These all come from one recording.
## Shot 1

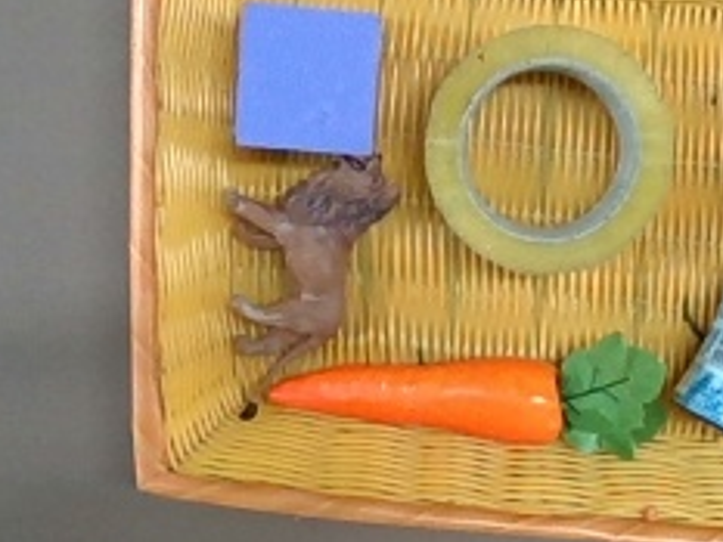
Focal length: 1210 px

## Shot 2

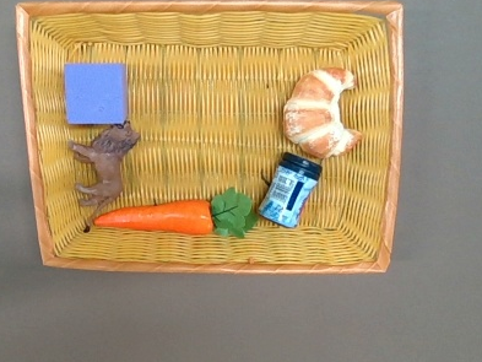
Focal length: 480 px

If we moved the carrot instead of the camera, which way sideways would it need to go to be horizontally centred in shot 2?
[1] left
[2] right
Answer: [2]
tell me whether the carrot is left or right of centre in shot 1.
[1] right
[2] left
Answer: [1]
